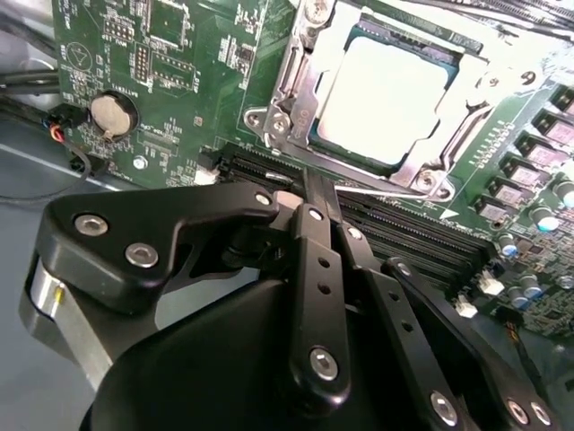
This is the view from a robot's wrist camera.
Looking at this photo, what's the depth of the green motherboard at (179, 55)? (in mm)
=> 152 millimeters
Looking at this photo, what's the depth of the cpu at (380, 93)? (in mm)
=> 137 millimeters
Looking at this photo, what's the depth of the metal-framed socket at (297, 107)? (in mm)
=> 148 millimeters
Looking at this photo, what's the depth of the spot at (193, 257)? (in mm)
=> 97 millimeters
Looking at this photo, what's the depth of the spot at (509, 275)? (in mm)
=> 165 millimeters
Looking at this photo, what's the depth of the spot at (192, 360)? (in mm)
=> 60 millimeters
For this image, determine the depth of the spot at (16, 283). (in mm)
=> 141 millimeters
